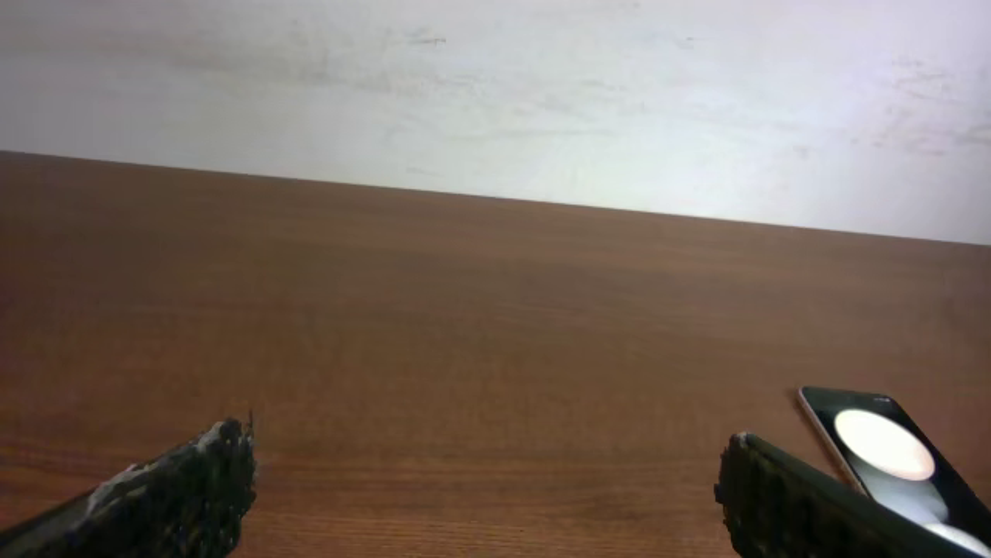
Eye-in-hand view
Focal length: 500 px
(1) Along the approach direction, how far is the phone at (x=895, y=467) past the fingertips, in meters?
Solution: The phone at (x=895, y=467): 0.160 m.
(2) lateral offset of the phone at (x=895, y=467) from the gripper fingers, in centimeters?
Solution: Roughly 25.3 cm to the right for the phone at (x=895, y=467).
